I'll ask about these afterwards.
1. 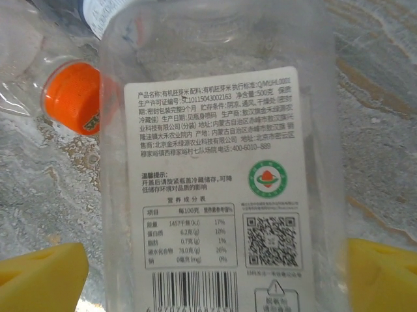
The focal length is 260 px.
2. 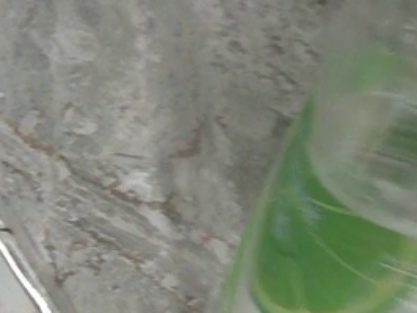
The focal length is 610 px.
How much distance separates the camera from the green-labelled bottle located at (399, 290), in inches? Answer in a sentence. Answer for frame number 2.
It's about 4.2 in away.
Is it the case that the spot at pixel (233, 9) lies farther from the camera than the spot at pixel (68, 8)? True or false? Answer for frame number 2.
False
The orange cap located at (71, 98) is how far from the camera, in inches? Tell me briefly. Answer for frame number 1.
4.2 in, roughly.
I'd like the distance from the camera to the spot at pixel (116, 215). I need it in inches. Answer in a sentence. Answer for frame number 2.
I'd estimate 8.7 in.
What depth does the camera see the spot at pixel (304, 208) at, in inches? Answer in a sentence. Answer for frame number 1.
That's 3.2 in.
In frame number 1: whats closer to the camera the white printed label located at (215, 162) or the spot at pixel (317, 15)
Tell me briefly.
The white printed label located at (215, 162).
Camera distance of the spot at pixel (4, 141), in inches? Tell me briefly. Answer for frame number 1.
Close to 6.1 in.
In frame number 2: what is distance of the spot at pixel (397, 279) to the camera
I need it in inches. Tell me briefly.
4.2 in, roughly.
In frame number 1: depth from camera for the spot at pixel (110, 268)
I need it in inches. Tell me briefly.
Roughly 5.6 in from the viewpoint.
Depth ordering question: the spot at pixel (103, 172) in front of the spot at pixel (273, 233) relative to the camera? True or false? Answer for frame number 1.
False
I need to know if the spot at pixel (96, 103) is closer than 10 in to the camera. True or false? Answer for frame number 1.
True
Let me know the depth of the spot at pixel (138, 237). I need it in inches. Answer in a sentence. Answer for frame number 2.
That's 8.8 in.
